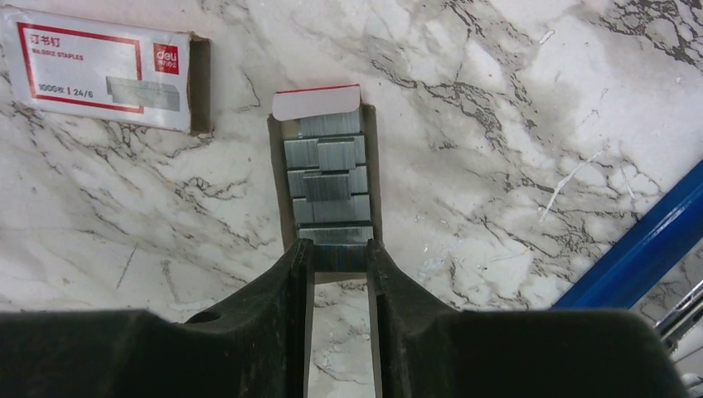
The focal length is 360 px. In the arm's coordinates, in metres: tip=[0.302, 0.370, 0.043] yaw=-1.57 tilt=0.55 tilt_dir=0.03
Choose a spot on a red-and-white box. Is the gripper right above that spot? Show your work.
Red-and-white box: at (96, 70)
Going straight down, the gripper lands at: (343, 230)
Gap right in the image ≈ -0.092 m
Gap up in the image ≈ 0.070 m
Image right, in the arm's axes = (cos(yaw), sin(yaw)) = (cos(-1.57), sin(-1.57)) = (0.001, -1.000)
Image up, in the arm's axes = (-sin(yaw), cos(yaw)) = (1.000, 0.001)
Move = gap right × image right + gap up × image up = -0.092 × (0.001, -1.000) + 0.070 × (1.000, 0.001) = (0.070, 0.092) m
Target = tip + move = (0.302, 0.370) + (0.070, 0.092) = (0.372, 0.462) m
Length of the move = √(0.070² + 0.092²) = 0.116 m
Lined up (within 0.02 m)? 0.116 ≥ 0.02, so no
